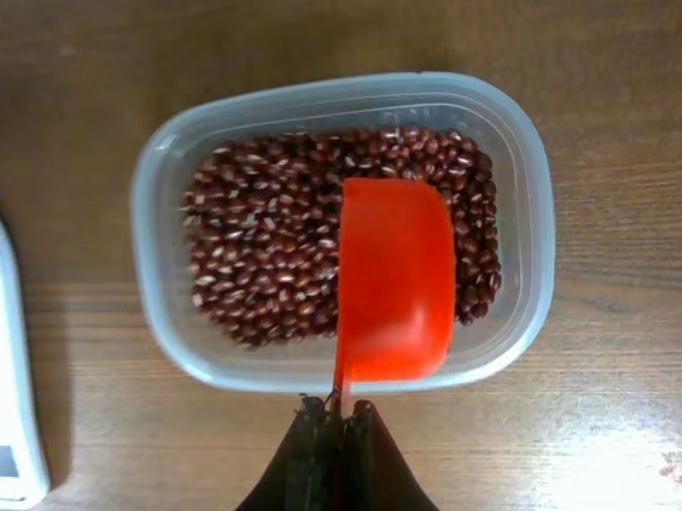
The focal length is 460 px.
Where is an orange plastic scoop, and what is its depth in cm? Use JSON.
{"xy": [395, 298], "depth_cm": 11.2}
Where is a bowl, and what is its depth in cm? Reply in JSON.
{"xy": [436, 100], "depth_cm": 17.0}
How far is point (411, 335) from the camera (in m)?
0.113
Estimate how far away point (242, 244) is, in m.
0.202
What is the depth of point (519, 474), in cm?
24.5
